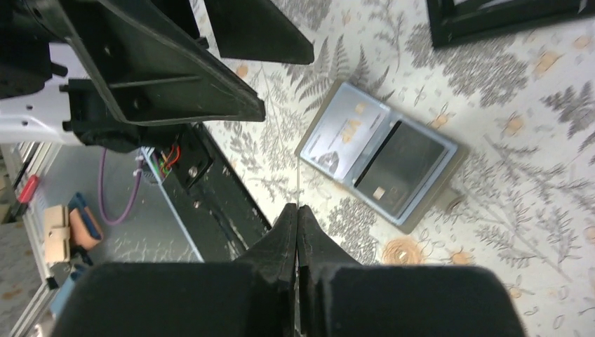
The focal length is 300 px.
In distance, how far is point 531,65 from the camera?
26.6cm

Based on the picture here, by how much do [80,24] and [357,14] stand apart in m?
0.292

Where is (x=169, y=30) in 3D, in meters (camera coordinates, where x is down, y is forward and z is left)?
(-0.065, 0.138, 0.060)

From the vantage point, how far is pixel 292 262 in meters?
0.078

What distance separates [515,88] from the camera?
0.271 metres

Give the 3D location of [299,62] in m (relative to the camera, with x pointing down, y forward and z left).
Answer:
(-0.072, 0.200, 0.001)

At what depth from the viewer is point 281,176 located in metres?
0.389

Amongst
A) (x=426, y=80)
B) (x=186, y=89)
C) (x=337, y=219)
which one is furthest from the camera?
(x=337, y=219)

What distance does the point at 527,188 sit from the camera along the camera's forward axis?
0.264 m

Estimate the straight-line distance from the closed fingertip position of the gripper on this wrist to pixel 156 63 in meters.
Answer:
0.103

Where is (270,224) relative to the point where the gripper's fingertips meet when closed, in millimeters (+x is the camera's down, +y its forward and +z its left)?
(50, 248, 38)

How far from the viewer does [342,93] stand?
0.328 m

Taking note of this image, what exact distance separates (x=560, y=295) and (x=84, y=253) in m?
0.723

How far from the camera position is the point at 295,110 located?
0.383 meters

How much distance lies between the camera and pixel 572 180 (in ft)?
0.819

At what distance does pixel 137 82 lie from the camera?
6.07 inches

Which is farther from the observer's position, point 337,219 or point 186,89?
point 337,219

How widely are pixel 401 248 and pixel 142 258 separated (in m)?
0.428

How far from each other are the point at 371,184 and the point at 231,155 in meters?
0.209

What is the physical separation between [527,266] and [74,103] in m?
0.498

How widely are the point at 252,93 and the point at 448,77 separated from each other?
233 millimetres

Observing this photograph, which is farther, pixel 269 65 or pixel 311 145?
pixel 269 65

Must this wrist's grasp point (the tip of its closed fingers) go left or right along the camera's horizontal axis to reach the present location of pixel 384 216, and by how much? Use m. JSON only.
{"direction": "right", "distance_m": 0.087}

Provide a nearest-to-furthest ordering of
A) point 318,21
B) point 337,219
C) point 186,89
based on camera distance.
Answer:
point 186,89 < point 337,219 < point 318,21

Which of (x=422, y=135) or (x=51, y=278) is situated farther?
(x=51, y=278)

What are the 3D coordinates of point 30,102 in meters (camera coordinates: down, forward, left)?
(-0.077, 0.333, 0.299)

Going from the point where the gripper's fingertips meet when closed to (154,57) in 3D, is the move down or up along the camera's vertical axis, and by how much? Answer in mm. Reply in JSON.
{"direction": "up", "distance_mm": 75}
